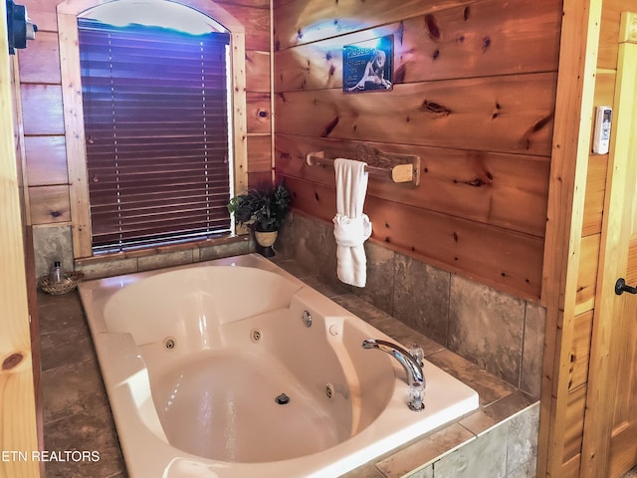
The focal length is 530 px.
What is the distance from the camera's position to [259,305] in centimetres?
295

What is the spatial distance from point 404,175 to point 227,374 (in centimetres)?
135

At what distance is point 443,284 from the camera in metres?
2.12

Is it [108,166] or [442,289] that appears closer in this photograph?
[442,289]

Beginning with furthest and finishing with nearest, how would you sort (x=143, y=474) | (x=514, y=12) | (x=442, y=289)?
(x=442, y=289) > (x=514, y=12) > (x=143, y=474)

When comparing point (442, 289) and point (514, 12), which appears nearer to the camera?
point (514, 12)

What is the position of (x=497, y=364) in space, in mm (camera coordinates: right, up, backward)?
(644, -454, -1925)

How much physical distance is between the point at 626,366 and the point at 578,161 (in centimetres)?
91

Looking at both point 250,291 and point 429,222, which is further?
point 250,291

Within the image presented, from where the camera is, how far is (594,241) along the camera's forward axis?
1698 millimetres

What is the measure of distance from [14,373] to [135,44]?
99.1 inches

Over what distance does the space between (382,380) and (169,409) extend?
3.34 feet

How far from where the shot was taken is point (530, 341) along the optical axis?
1786 mm

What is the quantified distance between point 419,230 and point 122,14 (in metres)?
1.89

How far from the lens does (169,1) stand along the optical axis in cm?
280

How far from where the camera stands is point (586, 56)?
4.88 feet

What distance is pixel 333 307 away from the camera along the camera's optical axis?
2434 mm

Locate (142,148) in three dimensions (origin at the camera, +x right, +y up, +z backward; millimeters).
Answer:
(-950, 487, -2887)

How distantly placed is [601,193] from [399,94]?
875mm

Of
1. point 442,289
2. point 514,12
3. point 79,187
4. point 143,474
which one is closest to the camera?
point 143,474

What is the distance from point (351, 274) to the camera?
238cm

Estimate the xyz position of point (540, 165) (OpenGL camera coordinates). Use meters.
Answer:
(0.69, 0.23, -1.65)

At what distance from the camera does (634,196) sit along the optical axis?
1784 millimetres
